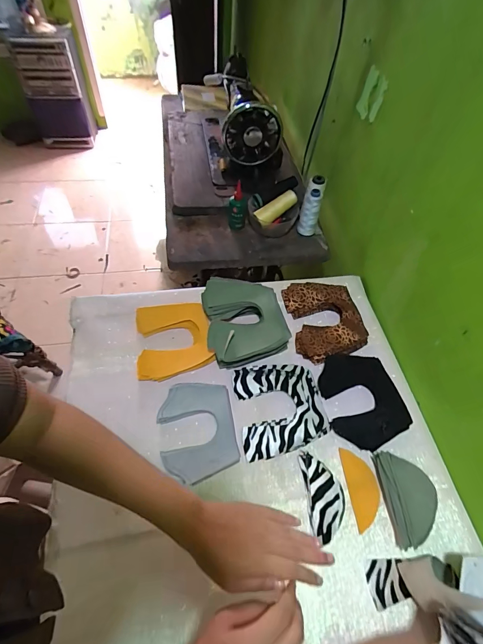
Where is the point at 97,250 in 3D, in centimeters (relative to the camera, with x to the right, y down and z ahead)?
(-74.1, -36.8, 175.9)

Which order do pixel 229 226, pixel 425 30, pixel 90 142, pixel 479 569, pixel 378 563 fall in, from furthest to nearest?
1. pixel 90 142
2. pixel 229 226
3. pixel 425 30
4. pixel 378 563
5. pixel 479 569

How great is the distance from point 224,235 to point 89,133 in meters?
1.935

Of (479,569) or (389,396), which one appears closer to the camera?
(479,569)

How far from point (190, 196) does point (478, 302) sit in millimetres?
671

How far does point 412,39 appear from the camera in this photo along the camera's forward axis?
544 mm

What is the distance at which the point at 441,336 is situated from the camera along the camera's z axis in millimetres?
545

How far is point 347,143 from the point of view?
0.805 metres

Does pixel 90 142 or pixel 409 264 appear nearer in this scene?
pixel 409 264

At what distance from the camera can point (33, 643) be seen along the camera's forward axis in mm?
294

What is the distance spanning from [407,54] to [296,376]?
1.861 feet

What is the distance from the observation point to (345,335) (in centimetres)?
64.7

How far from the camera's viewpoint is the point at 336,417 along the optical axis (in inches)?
22.46

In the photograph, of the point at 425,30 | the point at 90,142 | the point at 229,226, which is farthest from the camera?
the point at 90,142

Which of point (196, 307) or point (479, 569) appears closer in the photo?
point (479, 569)

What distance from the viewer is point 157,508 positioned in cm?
35.6

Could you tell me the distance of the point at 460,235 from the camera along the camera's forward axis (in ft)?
1.598

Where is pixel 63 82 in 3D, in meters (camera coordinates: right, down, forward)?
(-1.018, -1.364, 1.951)

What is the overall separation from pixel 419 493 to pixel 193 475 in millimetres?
326

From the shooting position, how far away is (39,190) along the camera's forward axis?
2.073 meters

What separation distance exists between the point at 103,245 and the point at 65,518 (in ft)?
5.135

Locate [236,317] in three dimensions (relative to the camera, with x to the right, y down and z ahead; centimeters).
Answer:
(-1.0, -0.8, 68.0)

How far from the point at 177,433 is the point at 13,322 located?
1.367 m
